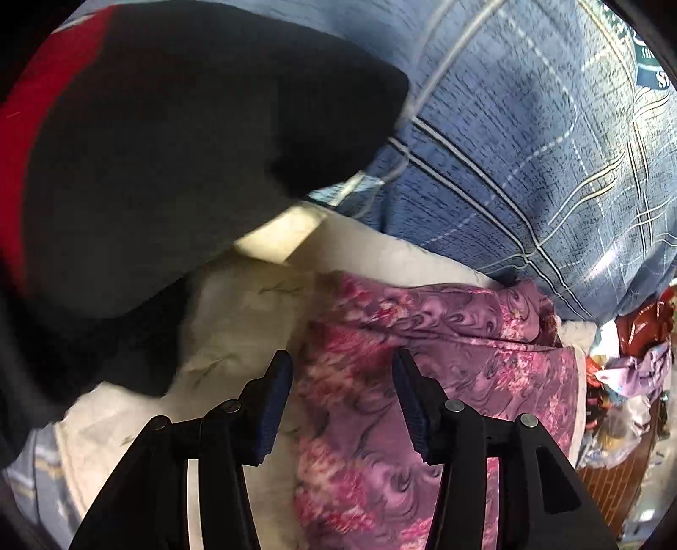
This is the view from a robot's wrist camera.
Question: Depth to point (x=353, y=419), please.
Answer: Its depth is about 4.1 inches.

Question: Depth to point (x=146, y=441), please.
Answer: Its depth is about 2.0 inches.

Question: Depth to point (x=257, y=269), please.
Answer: Its depth is about 4.6 inches.

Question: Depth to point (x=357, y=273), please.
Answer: Its depth is about 5.0 inches.

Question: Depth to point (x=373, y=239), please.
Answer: Its depth is about 5.2 inches.

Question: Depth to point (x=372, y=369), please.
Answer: Its depth is about 4.4 inches.

